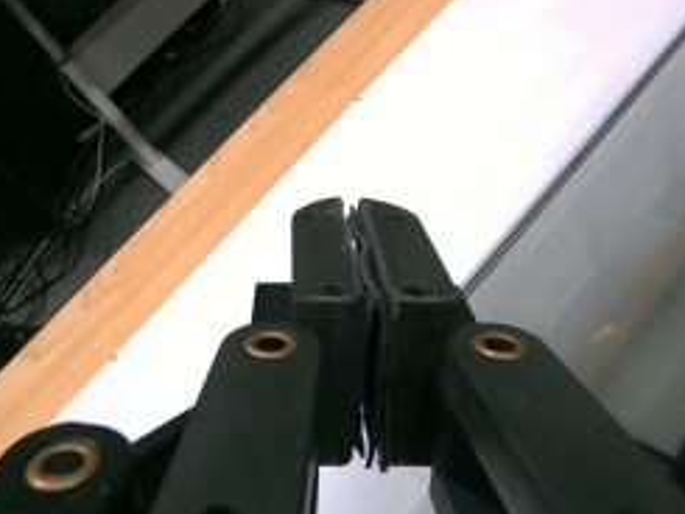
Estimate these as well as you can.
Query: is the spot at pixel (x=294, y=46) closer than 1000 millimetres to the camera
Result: nope
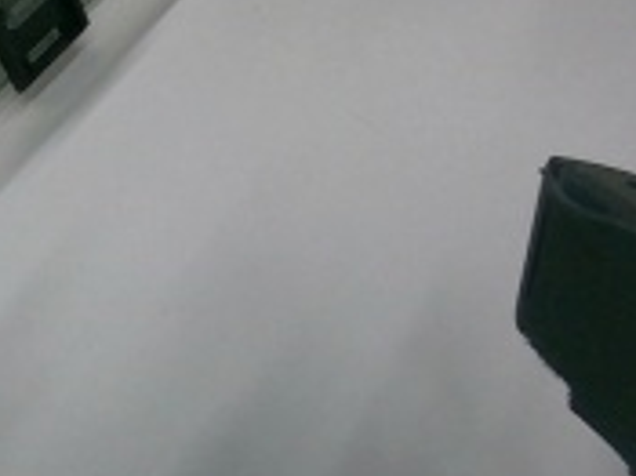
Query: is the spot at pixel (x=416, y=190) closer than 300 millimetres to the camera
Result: yep
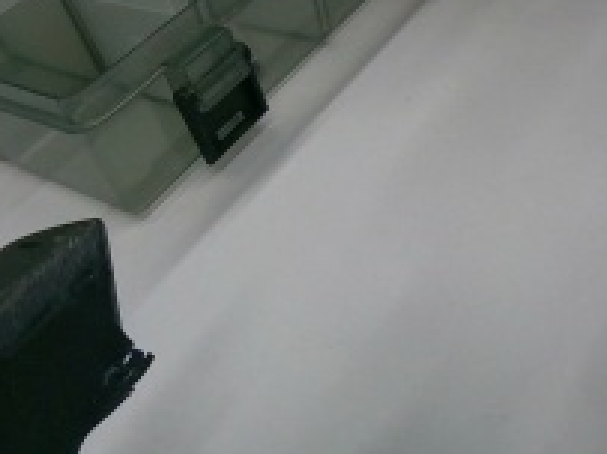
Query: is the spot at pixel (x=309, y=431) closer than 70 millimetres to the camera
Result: nope
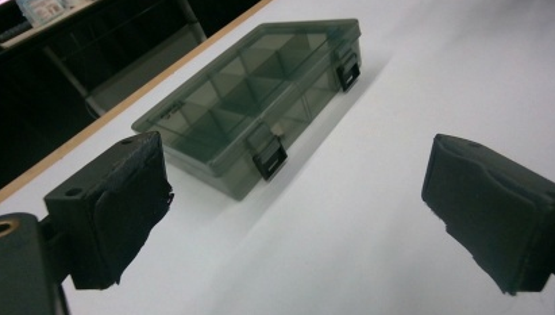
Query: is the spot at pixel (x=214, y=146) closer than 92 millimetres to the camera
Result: nope
